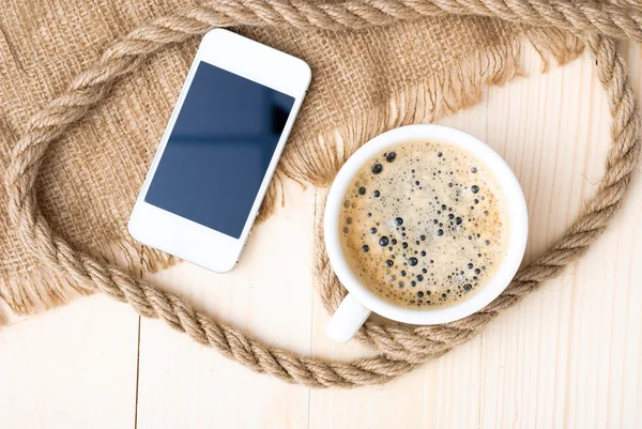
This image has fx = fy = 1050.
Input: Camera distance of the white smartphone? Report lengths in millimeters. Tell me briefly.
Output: Estimated at 529 mm.
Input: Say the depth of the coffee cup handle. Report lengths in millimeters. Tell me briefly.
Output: The coffee cup handle sits about 498 mm away.
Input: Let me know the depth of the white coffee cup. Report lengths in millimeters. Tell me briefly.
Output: I'd say 490 mm.
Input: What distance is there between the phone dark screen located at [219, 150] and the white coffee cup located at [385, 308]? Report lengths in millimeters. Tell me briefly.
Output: Roughly 118 mm in a straight line.
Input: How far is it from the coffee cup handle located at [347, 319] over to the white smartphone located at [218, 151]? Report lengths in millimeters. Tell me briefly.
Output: It's about 108 mm.
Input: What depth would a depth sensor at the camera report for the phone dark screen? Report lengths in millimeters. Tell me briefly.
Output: 529 mm, roughly.
